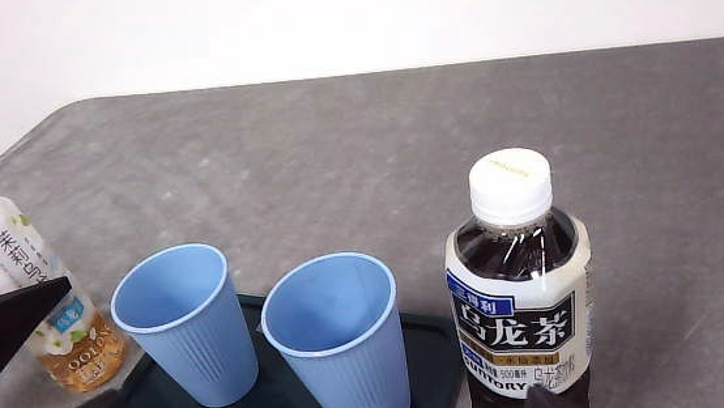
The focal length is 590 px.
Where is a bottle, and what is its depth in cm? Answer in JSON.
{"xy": [518, 259], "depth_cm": 23.1}
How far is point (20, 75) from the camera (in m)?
0.951
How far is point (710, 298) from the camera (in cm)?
38.9
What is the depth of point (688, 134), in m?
0.508
